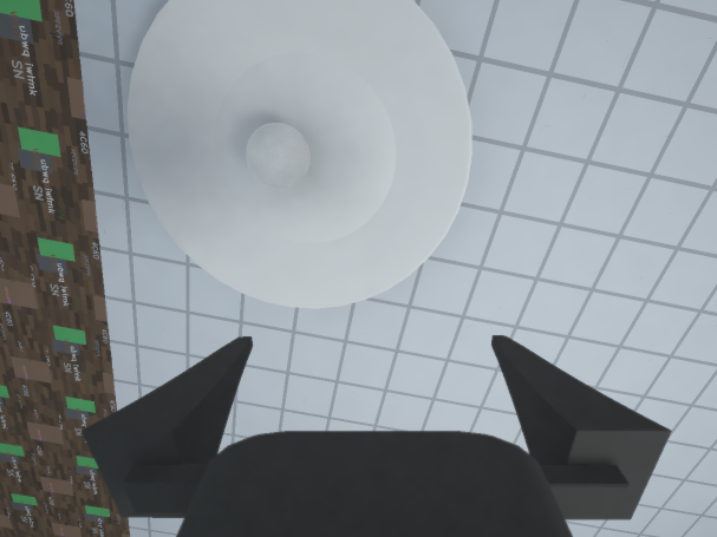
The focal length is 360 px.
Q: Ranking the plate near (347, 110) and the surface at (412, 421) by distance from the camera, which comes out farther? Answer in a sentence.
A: The surface at (412, 421) is deeper.
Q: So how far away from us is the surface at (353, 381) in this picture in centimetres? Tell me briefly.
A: About 36.0 cm.
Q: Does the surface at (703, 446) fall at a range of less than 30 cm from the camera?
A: Nope.
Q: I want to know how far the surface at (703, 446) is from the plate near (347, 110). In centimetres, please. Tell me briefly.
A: Close to 48.2 cm.
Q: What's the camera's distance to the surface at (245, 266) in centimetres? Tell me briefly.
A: Maybe 29.6 cm.
